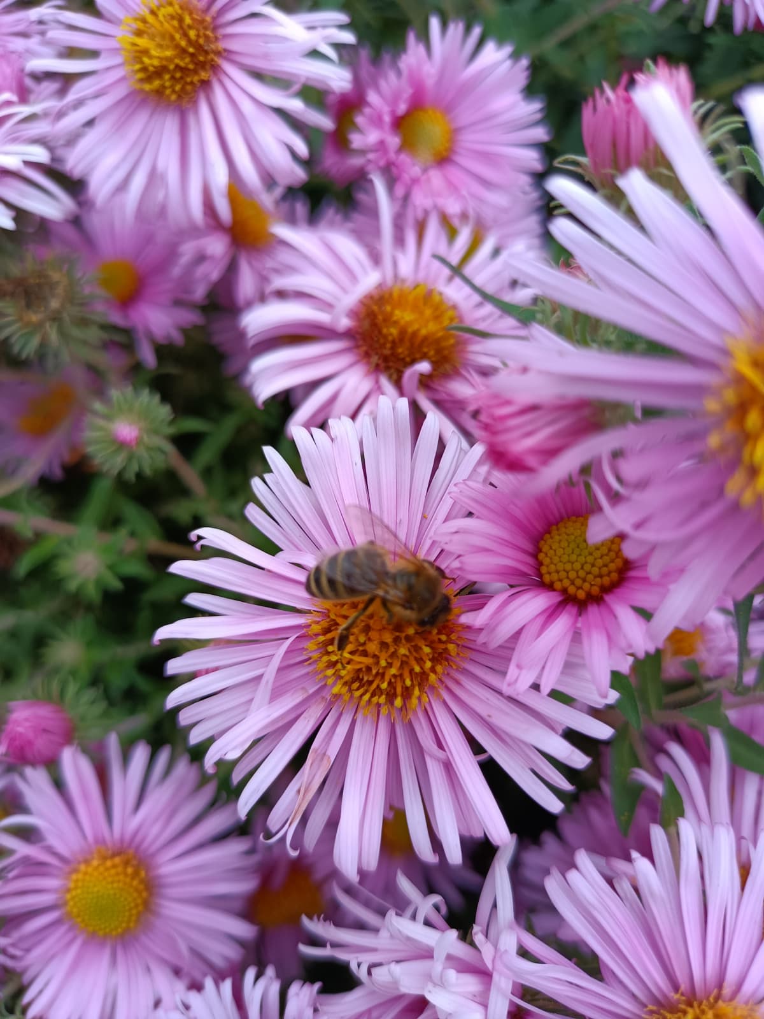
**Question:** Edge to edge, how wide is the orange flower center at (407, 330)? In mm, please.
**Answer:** 12 mm

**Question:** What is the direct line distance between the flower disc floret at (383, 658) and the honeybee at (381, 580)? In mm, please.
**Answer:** 10 mm

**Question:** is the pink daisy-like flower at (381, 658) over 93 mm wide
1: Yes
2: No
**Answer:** 2: No

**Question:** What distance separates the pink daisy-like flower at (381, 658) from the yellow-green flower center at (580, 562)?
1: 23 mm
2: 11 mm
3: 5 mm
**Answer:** 1: 23 mm

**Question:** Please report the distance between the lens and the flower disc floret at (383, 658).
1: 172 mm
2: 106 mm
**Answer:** 2: 106 mm

